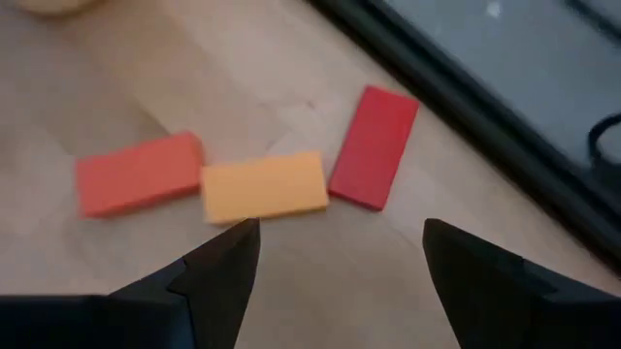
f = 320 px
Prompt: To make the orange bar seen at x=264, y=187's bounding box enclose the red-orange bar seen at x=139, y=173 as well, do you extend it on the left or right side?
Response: Left.

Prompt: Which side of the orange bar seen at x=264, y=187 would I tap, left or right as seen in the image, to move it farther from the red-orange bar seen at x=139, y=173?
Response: Left.

